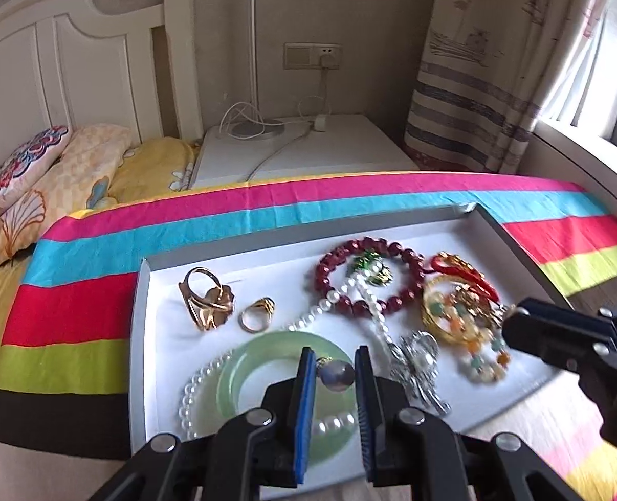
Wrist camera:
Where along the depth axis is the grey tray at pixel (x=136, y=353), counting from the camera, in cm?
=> Approximately 16 cm.
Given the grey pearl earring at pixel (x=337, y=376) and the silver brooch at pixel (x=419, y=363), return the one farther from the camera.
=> The silver brooch.
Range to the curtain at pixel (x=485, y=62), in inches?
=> Approximately 23 in.
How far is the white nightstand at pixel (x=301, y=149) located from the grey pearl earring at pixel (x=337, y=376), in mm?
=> Approximately 702 mm.
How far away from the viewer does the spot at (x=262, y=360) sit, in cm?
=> Approximately 17 cm.
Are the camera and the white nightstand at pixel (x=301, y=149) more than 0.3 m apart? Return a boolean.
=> True
